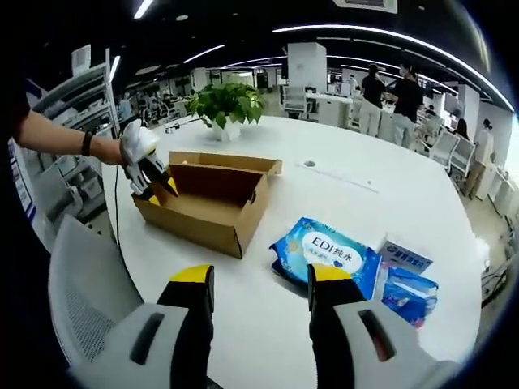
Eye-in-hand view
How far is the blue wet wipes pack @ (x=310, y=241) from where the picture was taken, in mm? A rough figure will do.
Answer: 267 mm
